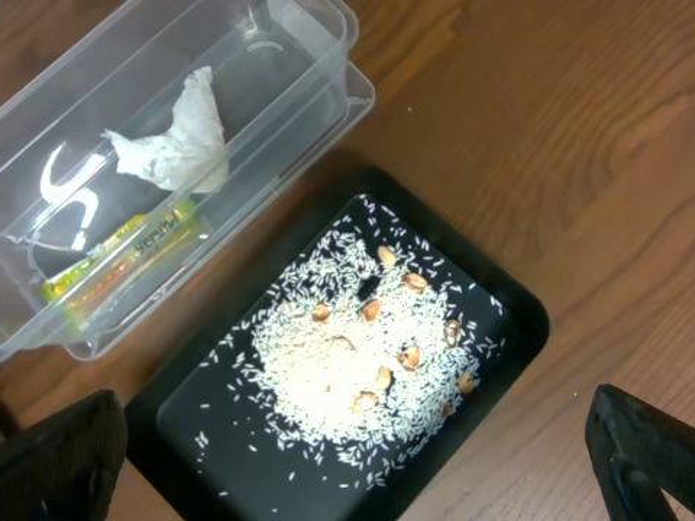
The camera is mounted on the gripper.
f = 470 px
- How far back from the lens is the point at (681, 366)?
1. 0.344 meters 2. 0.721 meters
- 1.
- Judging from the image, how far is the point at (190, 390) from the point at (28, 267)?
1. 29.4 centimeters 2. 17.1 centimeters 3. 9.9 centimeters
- 2.
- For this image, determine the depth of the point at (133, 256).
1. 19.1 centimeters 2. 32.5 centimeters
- 2.
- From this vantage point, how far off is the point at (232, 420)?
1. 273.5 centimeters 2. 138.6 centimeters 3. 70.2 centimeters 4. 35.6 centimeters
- 4.
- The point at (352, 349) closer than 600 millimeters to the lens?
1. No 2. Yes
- 2.
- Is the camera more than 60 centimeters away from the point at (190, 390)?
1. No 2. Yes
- 1.
